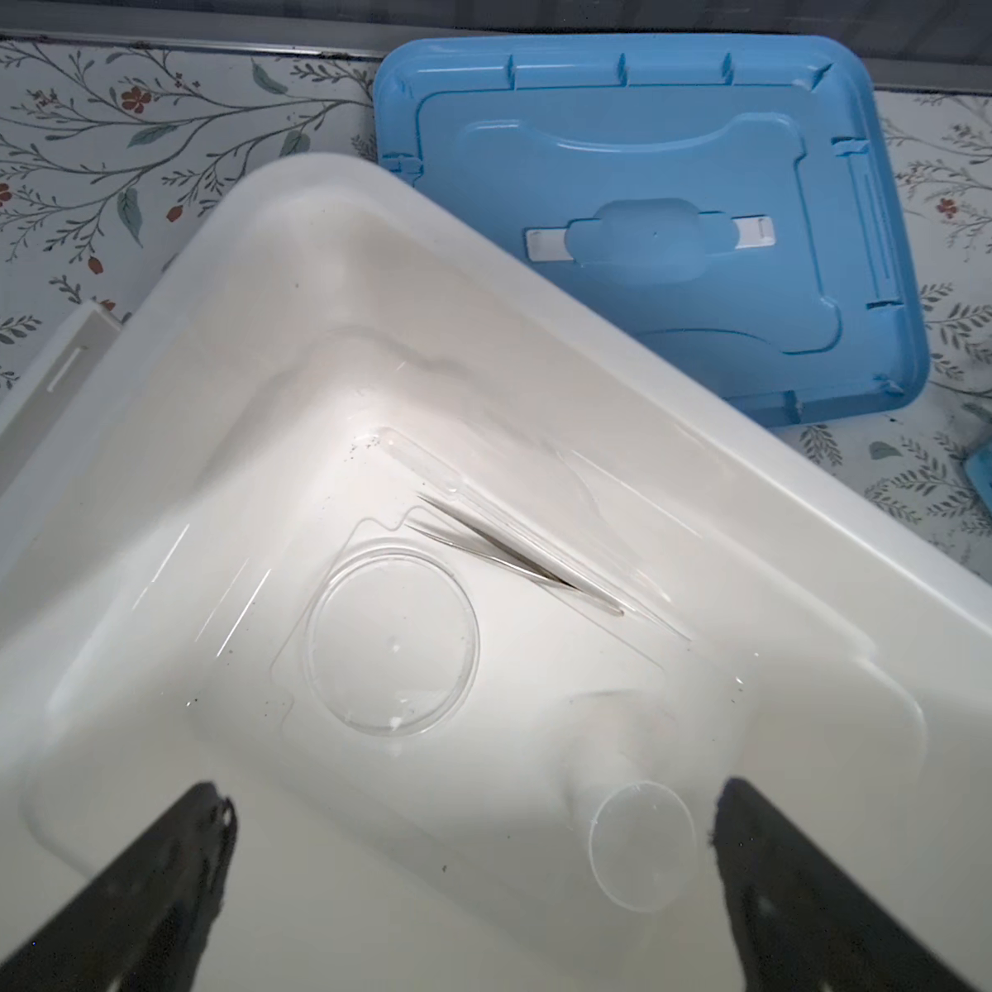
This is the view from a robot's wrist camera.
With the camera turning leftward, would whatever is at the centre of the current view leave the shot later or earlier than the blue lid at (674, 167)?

Later

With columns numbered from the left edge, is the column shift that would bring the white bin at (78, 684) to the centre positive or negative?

Positive

